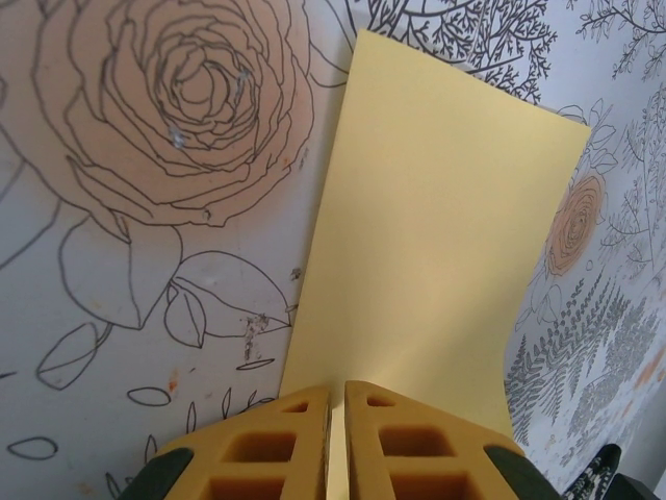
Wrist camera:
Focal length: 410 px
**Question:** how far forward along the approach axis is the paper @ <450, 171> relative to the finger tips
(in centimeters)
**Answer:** 2.1 centimeters

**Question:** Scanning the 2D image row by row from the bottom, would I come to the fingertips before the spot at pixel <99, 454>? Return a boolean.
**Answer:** false

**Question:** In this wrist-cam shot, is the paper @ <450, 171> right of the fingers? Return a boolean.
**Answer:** true

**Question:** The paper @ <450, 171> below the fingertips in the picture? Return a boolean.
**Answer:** false

